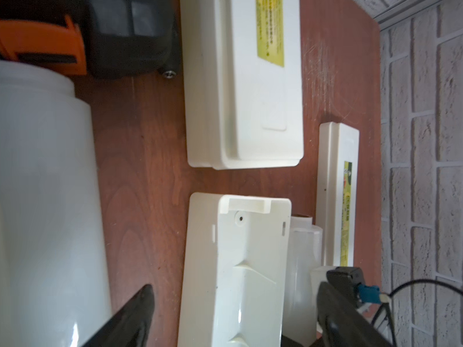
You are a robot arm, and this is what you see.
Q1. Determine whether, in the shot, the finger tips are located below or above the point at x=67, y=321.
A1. above

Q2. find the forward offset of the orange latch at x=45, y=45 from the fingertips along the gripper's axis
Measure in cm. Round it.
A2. 5 centimetres

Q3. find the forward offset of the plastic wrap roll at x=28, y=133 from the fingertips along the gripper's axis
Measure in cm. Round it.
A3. 4 centimetres

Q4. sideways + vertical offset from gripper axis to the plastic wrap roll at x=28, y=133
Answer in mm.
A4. left by 108 millimetres, then up by 62 millimetres

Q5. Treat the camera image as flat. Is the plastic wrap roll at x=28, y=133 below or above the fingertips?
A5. above

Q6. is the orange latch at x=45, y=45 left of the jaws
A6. yes

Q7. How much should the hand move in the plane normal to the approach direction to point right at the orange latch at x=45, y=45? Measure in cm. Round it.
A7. left by 10 centimetres, then up by 10 centimetres

